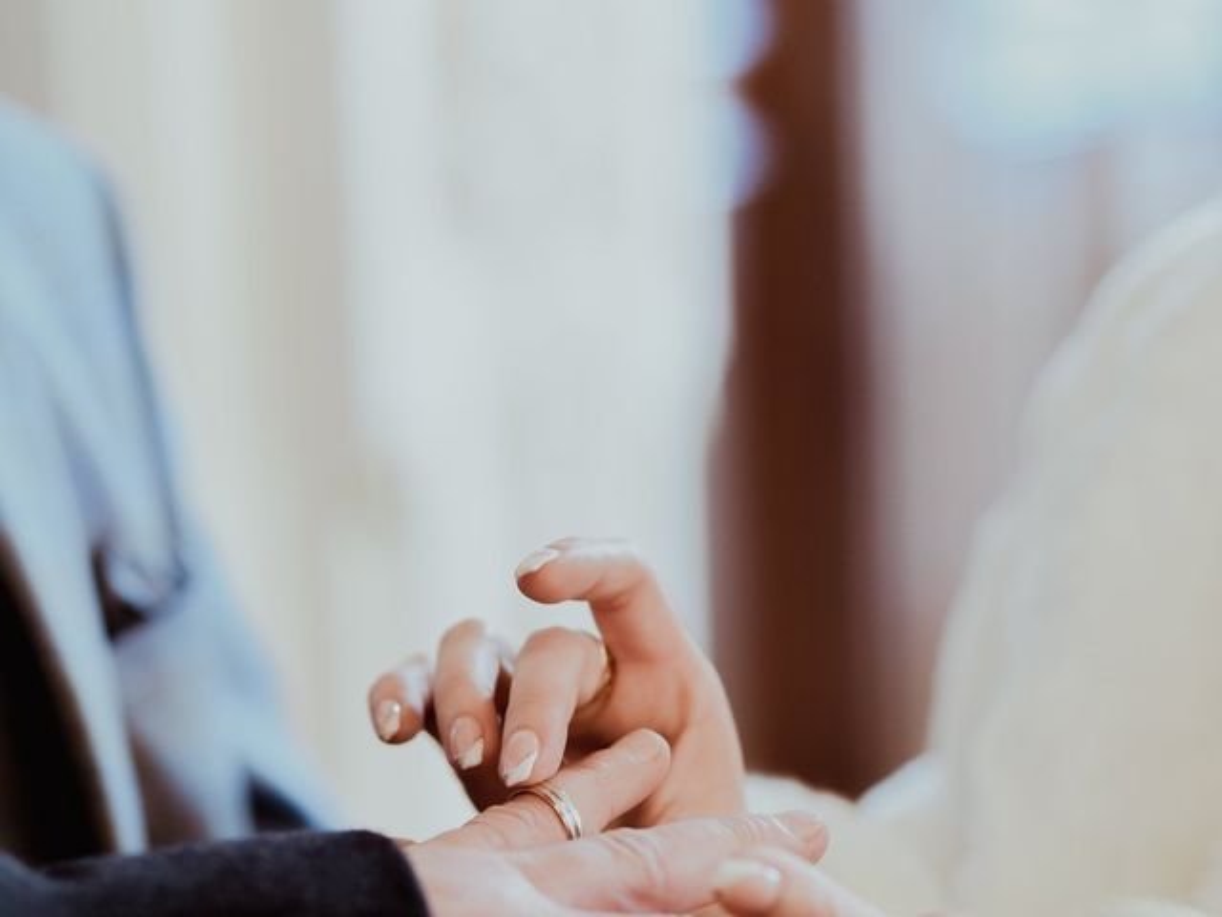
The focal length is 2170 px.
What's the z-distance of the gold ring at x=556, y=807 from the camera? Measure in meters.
0.58 meters
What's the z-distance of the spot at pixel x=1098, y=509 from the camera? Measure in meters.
0.71 meters
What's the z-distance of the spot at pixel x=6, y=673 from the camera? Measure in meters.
0.82 meters
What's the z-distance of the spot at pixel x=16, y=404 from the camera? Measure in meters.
0.86 meters
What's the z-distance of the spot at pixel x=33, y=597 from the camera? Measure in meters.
0.80 meters
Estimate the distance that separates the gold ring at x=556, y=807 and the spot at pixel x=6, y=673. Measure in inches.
13 inches
